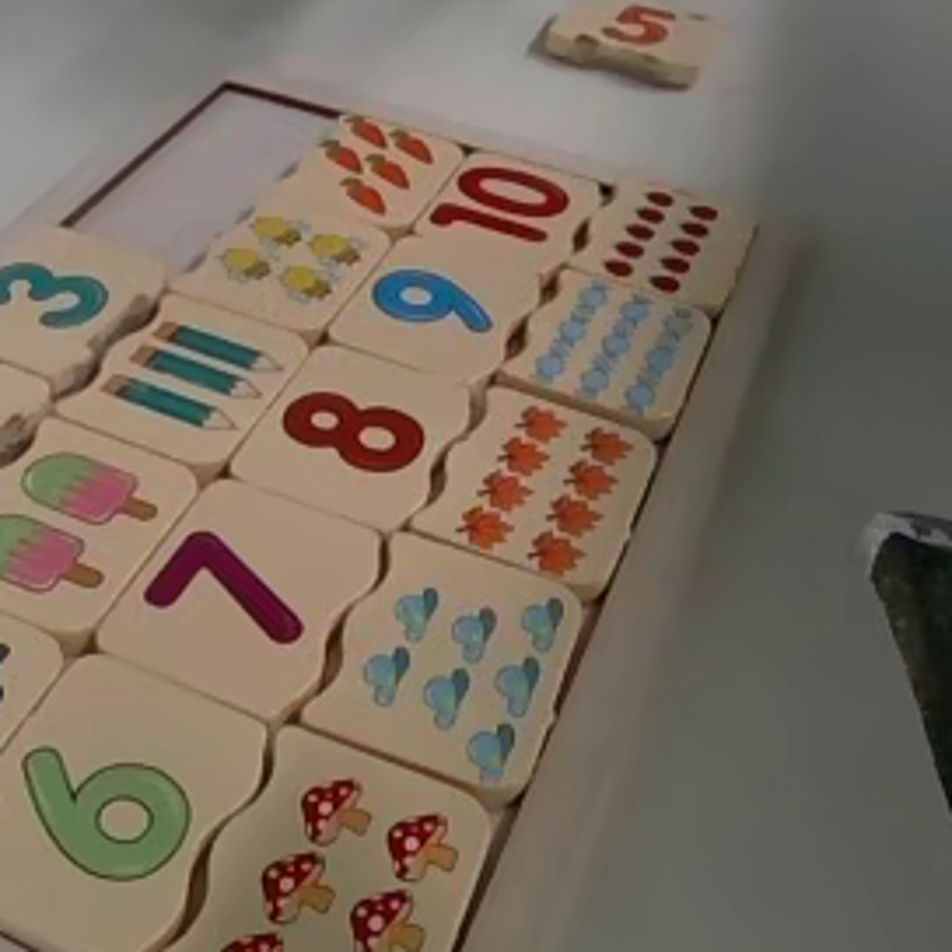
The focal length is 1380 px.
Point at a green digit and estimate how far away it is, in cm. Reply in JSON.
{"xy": [68, 813], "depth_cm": 15.4}
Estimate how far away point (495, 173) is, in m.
0.268
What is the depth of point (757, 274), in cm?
25.2
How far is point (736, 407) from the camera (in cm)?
22.2
